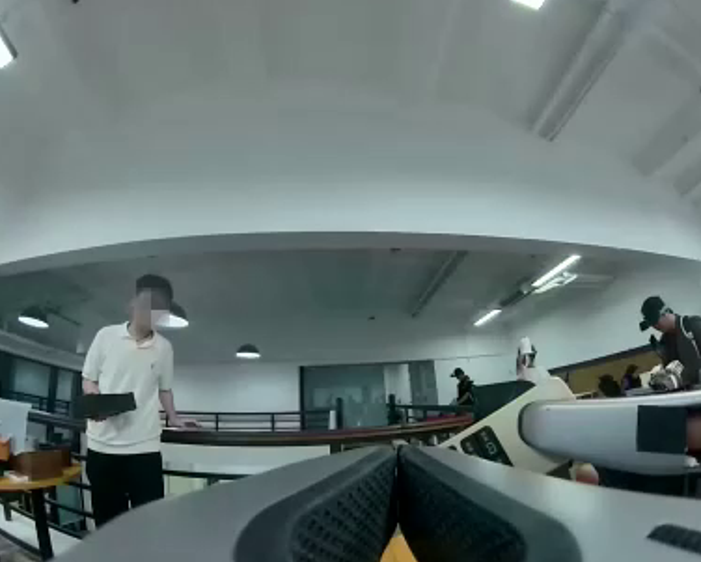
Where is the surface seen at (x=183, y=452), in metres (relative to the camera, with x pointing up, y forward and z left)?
(-4.414, 6.379, 4.652)

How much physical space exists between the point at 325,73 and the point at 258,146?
43.06 inches

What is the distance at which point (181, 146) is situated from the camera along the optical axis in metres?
2.32

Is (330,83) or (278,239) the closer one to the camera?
(278,239)

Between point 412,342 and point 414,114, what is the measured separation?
583.4cm

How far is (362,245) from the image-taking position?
2.10 metres

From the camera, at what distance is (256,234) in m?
1.95

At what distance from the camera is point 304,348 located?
7.20 m

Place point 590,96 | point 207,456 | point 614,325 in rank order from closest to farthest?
1. point 590,96
2. point 614,325
3. point 207,456

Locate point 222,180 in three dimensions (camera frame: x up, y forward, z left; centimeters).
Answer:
(79.1, 213.9, 100.6)

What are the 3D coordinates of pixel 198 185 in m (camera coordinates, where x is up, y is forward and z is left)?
(0.756, 2.123, 1.202)

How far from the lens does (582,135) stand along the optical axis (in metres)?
2.62

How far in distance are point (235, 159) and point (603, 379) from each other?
6.67 metres

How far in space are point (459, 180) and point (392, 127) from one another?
79.3 cm

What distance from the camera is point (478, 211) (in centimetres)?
203.9

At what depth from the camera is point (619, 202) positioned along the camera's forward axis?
221.9cm

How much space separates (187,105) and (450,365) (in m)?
7.38

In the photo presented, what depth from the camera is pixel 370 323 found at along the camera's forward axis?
7410mm

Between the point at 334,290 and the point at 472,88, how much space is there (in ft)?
15.34

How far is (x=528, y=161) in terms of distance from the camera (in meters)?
2.33

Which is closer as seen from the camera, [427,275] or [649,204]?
[649,204]

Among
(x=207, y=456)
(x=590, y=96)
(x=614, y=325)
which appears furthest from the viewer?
(x=207, y=456)

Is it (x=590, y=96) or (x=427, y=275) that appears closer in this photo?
(x=590, y=96)
